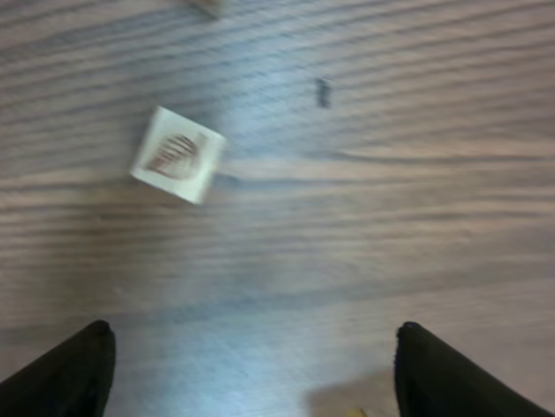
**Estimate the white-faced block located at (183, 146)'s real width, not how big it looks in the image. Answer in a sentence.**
To fit around the white-faced block located at (183, 146), the fingers should spread 30mm.

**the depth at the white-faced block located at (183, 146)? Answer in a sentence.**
From the viewpoint of this photo, the white-faced block located at (183, 146) is 151mm away.

